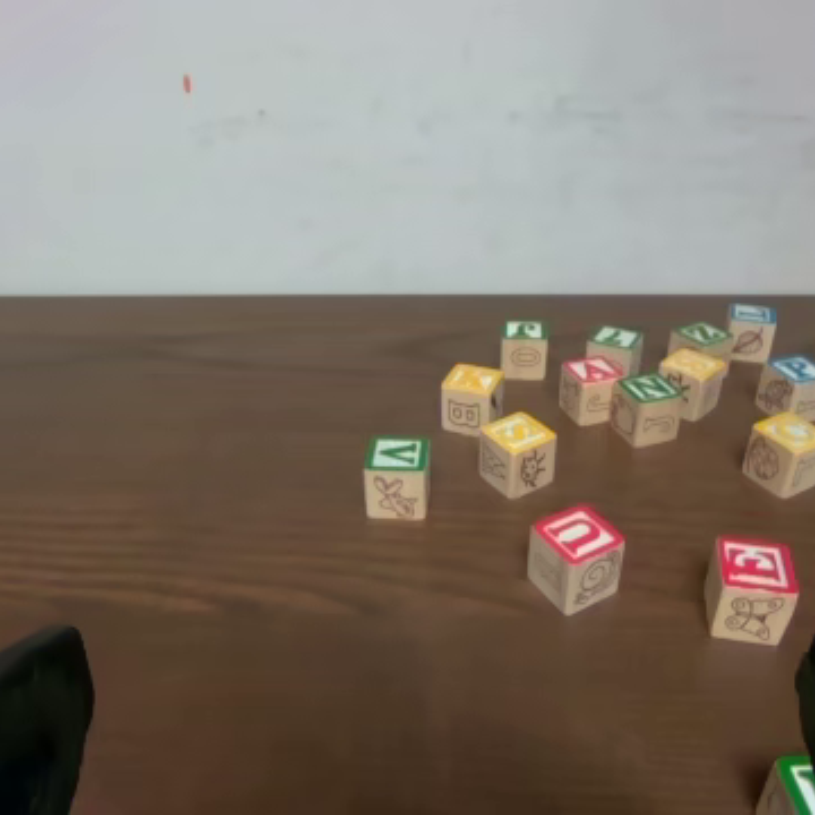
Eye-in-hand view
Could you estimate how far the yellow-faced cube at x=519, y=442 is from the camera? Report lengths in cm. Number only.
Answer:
37.9
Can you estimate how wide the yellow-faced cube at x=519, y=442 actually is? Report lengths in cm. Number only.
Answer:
3.9
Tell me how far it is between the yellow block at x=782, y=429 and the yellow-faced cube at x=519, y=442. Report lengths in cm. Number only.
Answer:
13.9
